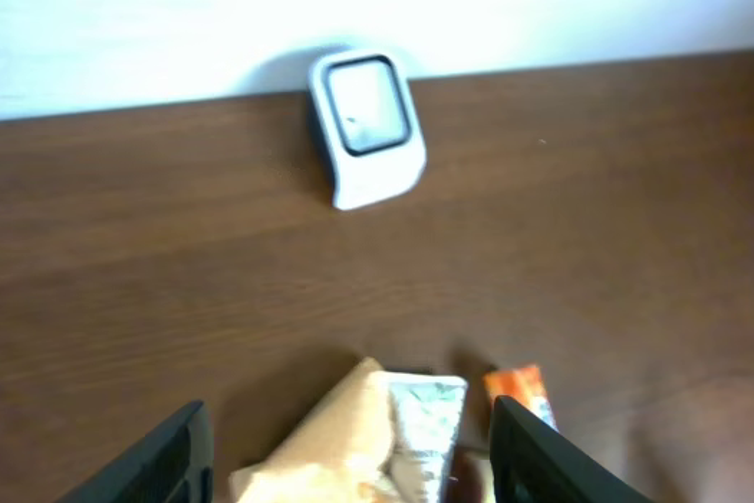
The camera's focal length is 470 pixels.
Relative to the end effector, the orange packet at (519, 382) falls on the right.
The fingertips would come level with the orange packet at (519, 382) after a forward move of 24.7 centimetres.
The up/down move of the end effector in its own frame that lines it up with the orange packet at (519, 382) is 20.3 centimetres down.
